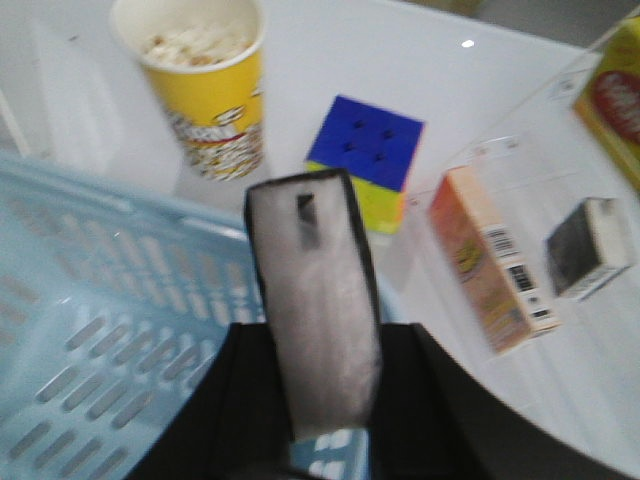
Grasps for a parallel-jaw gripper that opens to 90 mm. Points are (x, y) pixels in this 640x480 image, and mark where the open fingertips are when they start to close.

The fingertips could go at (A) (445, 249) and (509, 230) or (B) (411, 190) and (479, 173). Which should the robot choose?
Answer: A

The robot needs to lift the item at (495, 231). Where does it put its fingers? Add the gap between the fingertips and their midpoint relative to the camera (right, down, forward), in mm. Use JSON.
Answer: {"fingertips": [[441, 249], [512, 229]], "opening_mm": 71, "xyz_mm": [142, 10, 437]}

